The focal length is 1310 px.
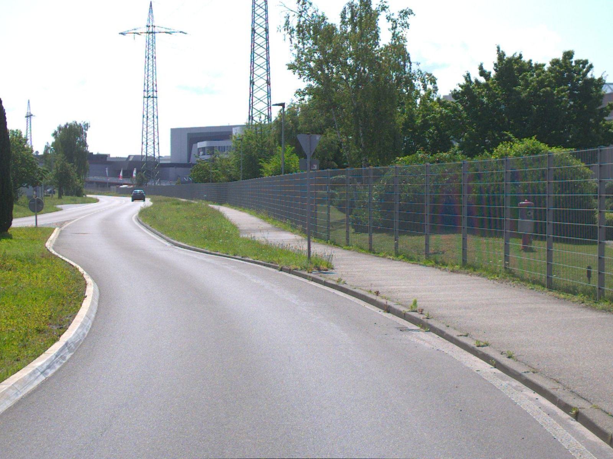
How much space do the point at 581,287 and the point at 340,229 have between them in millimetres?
18434

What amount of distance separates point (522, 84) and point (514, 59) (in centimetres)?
128

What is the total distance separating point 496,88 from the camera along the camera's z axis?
65.0m

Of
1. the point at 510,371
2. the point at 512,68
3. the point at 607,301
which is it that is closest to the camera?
the point at 510,371

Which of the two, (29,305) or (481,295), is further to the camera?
(481,295)

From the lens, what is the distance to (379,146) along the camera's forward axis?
161 feet

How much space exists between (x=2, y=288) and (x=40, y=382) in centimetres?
930

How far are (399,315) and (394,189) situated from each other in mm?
13183

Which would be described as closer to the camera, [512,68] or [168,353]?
[168,353]

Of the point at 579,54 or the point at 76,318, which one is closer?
the point at 76,318

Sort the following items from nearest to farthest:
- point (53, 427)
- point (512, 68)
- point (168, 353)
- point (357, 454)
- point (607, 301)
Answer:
point (357, 454)
point (53, 427)
point (168, 353)
point (607, 301)
point (512, 68)

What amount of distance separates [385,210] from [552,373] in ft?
66.4

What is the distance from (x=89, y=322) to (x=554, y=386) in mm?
6398

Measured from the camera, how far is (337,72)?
50078mm

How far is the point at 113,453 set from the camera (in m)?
7.96

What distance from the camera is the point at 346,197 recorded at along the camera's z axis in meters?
36.1

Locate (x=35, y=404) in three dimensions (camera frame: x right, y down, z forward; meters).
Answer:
(-2.01, 1.29, 9.70)

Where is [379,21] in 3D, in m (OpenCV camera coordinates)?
(2.66, -7.60, 48.12)

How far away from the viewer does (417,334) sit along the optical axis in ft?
51.0

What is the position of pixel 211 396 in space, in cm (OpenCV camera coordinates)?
(-76, 133, 1047)

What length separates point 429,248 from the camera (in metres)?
32.5

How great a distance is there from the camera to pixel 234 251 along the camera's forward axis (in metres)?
32.9

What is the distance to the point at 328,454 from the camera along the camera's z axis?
26.5 ft
